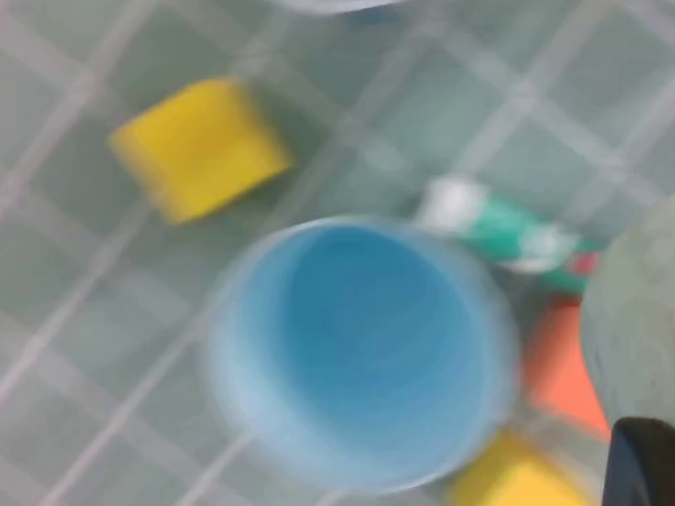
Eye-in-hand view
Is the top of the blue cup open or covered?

The top of the blue cup is open.

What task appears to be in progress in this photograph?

The gripper appears to be moving over a surface to handle small objects, although the exact task is not clear.

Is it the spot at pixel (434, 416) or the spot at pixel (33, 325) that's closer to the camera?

spot at pixel (434, 416)

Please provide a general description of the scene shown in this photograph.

The blurred photograph shows a blue cup on a grey-green surface patterned with pale crossing lines. Around it are yellow block-like objects, an orange-red object, and a small green and white item with a touch of red. Part of what appears to be the gripper is visible at the right edge.

